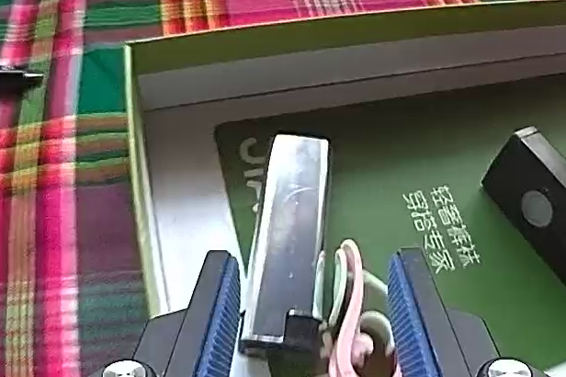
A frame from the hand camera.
The pink clip remains still. In the picture, must the silver bar travel down or up to get to it?
A) down
B) up
=> A) down
Is the silver bar too wide to fit between the fingers when they open to 5 cm?
A) Yes
B) No
=> B) No
